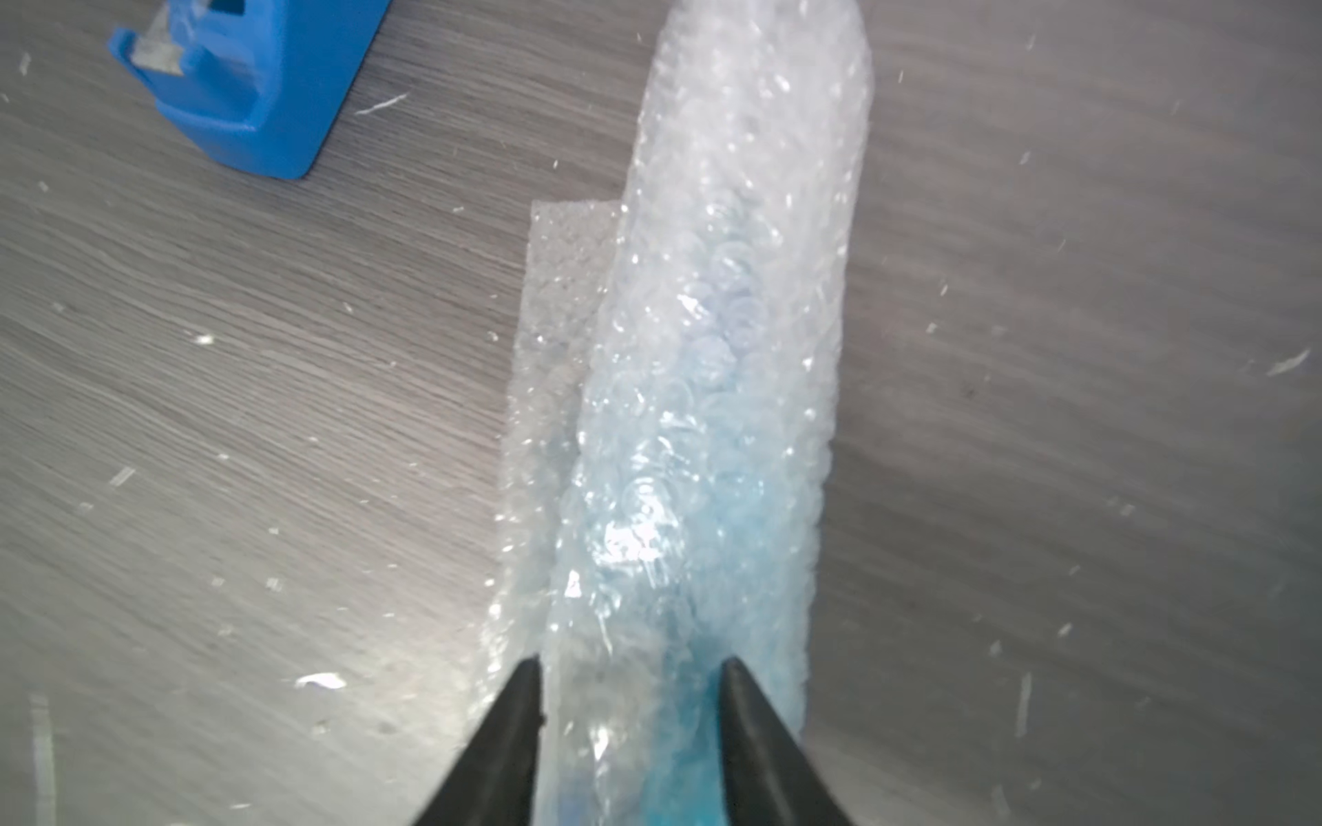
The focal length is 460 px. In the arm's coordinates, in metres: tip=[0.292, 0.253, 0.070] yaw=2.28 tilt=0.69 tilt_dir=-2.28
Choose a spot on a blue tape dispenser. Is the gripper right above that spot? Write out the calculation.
Blue tape dispenser: pixel (264, 93)
Going straight down, the gripper lands at: (645, 679)
Gap right in the image ≈ -0.143 m
Gap up in the image ≈ 0.170 m
Image right, in the arm's axes = (cos(yaw), sin(yaw)) = (cos(2.28), sin(2.28)) = (-0.651, 0.759)
Image up, in the arm's axes = (-sin(yaw), cos(yaw)) = (-0.759, -0.651)
Move = gap right × image right + gap up × image up = -0.143 × (-0.651, 0.759) + 0.170 × (-0.759, -0.651) = (-0.036, -0.219) m
Goal = tip + move = (0.292, 0.253) + (-0.036, -0.219) = (0.256, 0.034) m
Distance to move = √((-0.036)² + (-0.219)²) = 0.222 m
Lined up (within 0.02 m)? 0.222 ≥ 0.02, so no
